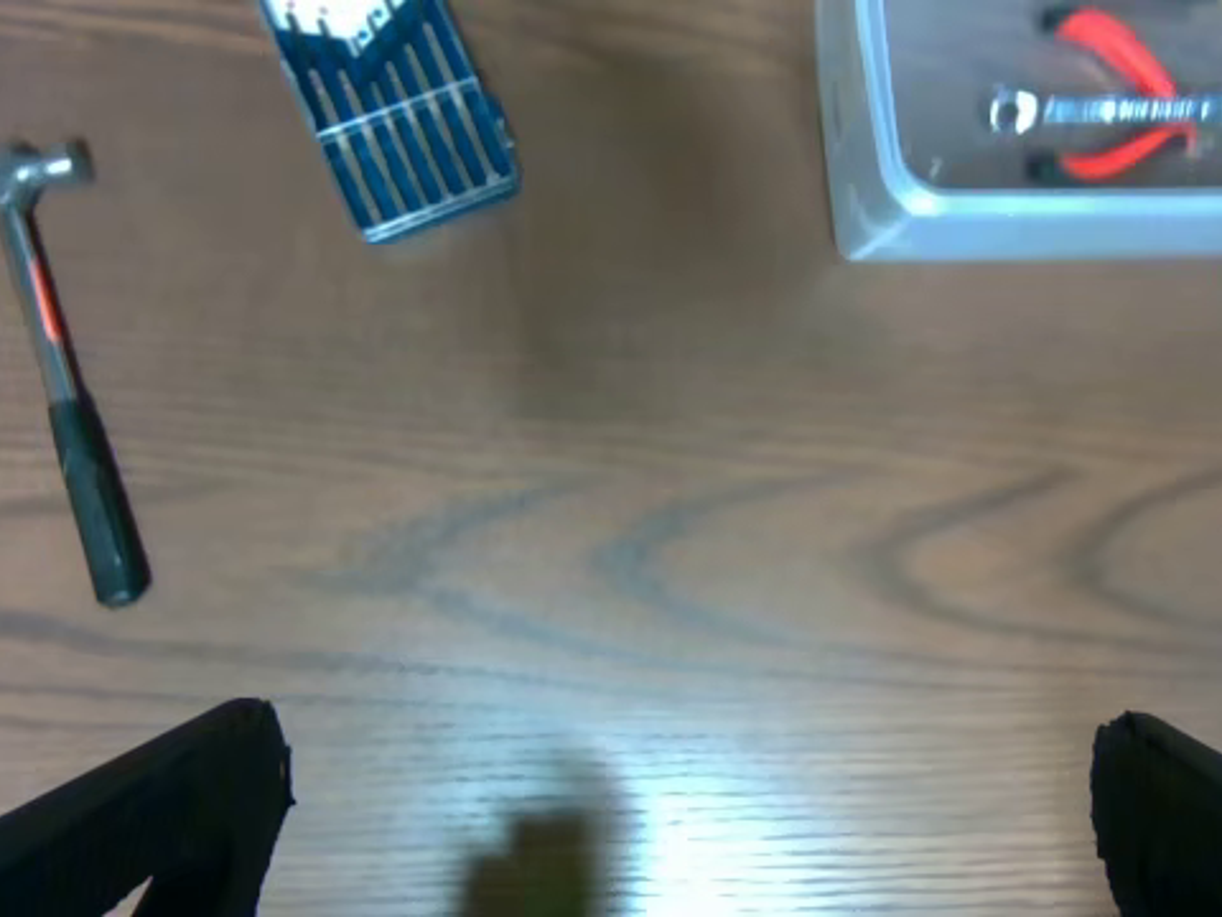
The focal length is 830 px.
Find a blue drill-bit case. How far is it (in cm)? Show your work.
Position in the image: (408, 118)
Endpoints: (313, 130), (469, 61)
Apparent size = sqrt((469 - 313)**2 + (130 - 61)**2) = 171 px
True size ~ 7.0 cm
Distance = focal length * true size / apparent size = 830 * 7.0 / 171 = 34.0 cm
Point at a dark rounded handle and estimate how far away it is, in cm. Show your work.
Position in the image: (118, 569)
Endpoints: (72, 402), (128, 603)
Apparent size = sqrt((128 - 72)**2 + (603 - 402)**2) = 209 px
True size ~ 8.1 cm
Distance = focal length * true size / apparent size = 830 * 8.1 / 209 = 32.2 cm
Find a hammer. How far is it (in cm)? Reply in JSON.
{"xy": [11, 174], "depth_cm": 32.0}
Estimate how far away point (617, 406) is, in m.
0.351
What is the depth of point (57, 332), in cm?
32.3
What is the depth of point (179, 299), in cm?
33.2
